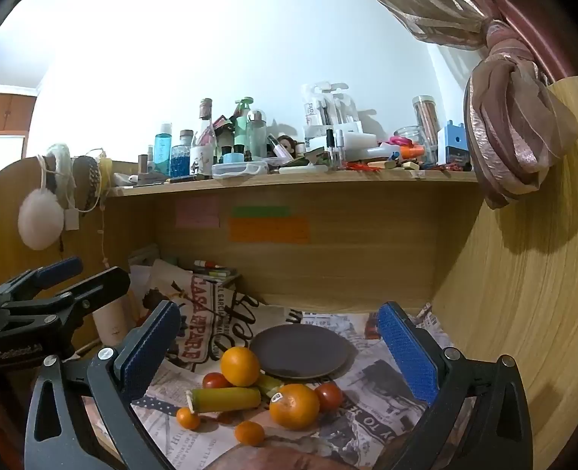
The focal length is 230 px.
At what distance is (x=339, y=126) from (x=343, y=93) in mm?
90

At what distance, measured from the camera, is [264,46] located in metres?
0.509

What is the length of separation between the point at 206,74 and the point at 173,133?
0.211 m

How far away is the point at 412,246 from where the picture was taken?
49.6 centimetres

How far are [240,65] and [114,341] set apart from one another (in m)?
0.785

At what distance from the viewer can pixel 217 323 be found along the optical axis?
0.501 metres

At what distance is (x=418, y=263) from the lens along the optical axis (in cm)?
49.7

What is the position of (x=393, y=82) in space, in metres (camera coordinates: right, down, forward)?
(0.268, -0.385, 0.459)

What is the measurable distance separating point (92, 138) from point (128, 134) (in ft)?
0.976

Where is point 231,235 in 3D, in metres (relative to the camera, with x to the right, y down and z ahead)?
(-0.149, 0.001, 0.593)

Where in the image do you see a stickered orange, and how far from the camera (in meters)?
(293, 406), 0.236 meters

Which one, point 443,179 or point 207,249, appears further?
point 207,249

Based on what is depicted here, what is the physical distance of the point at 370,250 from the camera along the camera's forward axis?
523 millimetres

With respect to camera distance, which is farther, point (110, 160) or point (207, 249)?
point (207, 249)

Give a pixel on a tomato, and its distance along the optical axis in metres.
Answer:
(329, 396), 0.268 metres

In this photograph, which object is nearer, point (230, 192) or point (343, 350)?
point (343, 350)

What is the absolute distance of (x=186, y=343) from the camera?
0.432m

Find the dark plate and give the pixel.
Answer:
[298, 351]

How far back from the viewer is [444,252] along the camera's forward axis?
0.435 metres

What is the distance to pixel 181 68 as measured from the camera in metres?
0.566

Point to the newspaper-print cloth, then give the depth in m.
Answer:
[380, 404], 0.269 m
